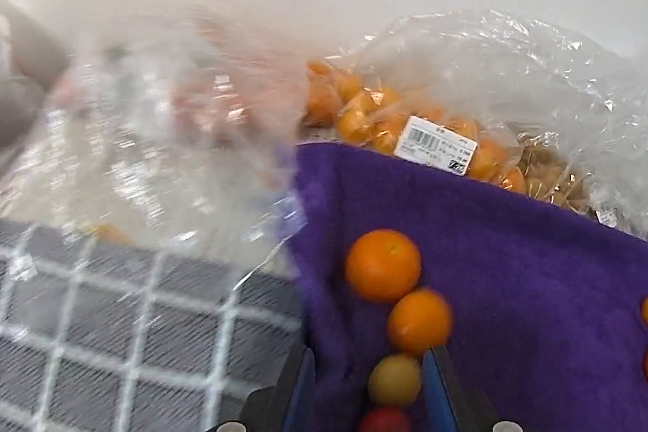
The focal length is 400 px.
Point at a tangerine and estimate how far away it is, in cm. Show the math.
Pixel: (383, 261)
Endpoints: (345, 265), (420, 265)
Size in the image = 420 - 345 = 75 px
Physical size ~ 4.0 cm
Distance = focal length * physical size / size in the image = 400 * 4.0 / 75 = 21.3 cm
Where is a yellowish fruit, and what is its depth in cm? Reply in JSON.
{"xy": [394, 383], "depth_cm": 16.8}
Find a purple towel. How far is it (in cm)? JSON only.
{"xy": [543, 287], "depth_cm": 26.4}
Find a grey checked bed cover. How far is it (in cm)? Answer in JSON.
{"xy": [44, 348], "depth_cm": 14.0}
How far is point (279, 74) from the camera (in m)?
0.254
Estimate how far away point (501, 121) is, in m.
0.329
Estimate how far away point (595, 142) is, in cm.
32.9
